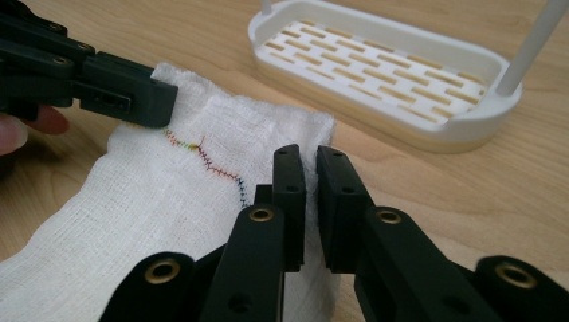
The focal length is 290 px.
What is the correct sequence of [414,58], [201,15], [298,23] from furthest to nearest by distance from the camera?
[201,15]
[298,23]
[414,58]

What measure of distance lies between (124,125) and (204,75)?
78 mm

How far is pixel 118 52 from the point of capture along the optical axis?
0.249m

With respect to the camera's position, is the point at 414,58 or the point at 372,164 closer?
the point at 372,164

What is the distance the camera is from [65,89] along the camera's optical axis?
0.418 feet

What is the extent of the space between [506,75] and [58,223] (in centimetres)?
21.6

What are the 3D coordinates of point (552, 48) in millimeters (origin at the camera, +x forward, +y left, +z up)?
(194, -179, 75)

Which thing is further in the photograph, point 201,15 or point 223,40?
point 201,15

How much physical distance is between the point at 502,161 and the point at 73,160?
24.1cm

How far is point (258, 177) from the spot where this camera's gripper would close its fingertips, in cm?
2.1

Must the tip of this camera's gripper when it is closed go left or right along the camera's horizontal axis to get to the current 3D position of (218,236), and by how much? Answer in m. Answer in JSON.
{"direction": "left", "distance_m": 0.034}

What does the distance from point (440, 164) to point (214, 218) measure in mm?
115

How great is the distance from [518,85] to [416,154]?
5.7 centimetres

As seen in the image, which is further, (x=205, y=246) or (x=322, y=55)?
(x=322, y=55)

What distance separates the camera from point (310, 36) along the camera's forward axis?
0.682 feet

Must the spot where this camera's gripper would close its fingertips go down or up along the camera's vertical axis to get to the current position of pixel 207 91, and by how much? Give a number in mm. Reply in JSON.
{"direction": "up", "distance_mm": 42}

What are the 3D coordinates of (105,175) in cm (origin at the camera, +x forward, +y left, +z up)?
(14.4, 8.9, -0.7)

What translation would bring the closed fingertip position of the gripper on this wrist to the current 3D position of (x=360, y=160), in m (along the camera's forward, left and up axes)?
(0.043, -0.032, 0.007)

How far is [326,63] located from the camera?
0.619 ft

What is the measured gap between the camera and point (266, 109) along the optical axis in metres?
0.136

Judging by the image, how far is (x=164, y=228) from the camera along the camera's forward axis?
0.120 meters

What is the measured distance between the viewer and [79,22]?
0.967ft

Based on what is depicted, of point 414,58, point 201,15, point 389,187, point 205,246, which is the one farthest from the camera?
point 201,15

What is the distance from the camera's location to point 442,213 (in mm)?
133

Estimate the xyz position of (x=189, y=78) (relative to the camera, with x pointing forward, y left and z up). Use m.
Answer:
(0.148, 0.048, 0.042)

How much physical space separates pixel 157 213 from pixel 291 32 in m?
0.158

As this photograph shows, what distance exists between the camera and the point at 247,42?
23.5cm
